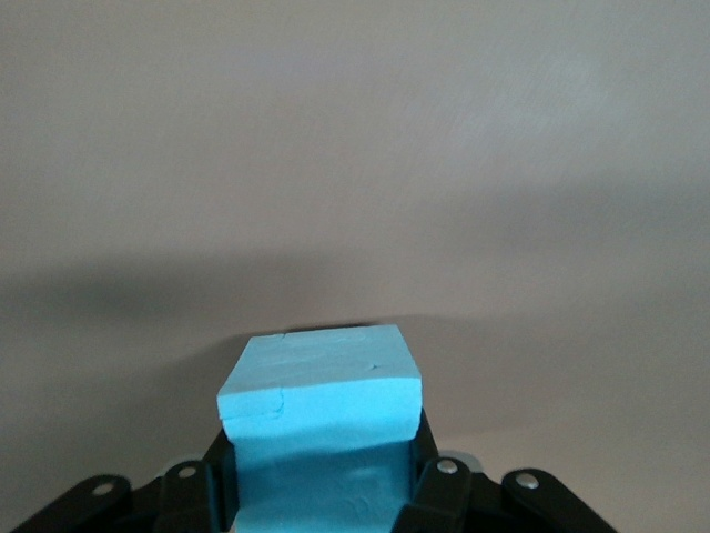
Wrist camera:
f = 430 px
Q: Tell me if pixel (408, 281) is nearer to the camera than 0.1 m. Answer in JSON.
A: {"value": false}
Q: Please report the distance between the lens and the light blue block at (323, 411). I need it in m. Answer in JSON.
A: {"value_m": 0.122}
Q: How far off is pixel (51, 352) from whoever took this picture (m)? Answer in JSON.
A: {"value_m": 0.203}
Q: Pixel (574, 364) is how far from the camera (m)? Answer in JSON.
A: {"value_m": 0.213}
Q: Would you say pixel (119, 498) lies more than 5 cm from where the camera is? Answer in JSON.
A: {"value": true}
